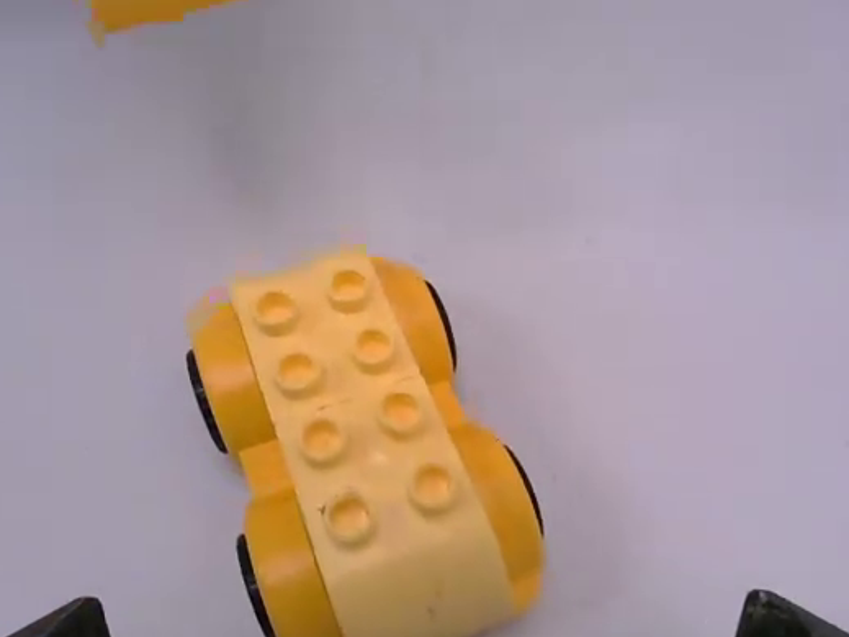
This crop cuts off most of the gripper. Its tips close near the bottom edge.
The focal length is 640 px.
**Question:** Before grasping the studded yellow car, should you move the gripper right? Write 1 for yes and 0 for no.
**Answer:** 0

**Question:** what is distance of the studded yellow car to the camera
Give it in centimeters. Number only.
**Answer:** 12.1

**Question:** For the studded yellow car, give the up-or-down offset from the gripper's boresight in the wrist image. Give it in centimeters. Number only. Use signs: + is down.
**Answer:** -0.7

